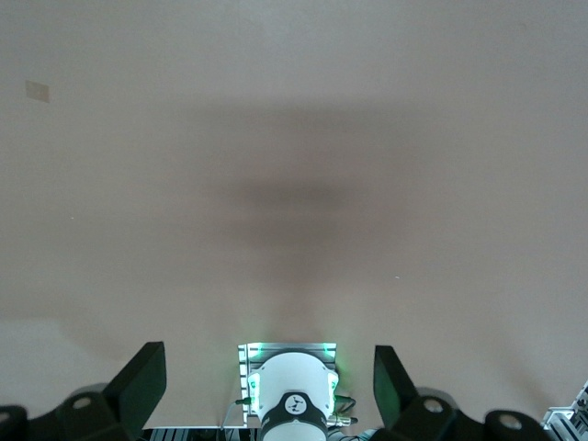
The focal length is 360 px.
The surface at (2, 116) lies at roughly 19.4 inches from the camera.
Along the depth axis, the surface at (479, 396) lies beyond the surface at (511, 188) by 8.9 inches.
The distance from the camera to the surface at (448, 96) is 19.7 inches.
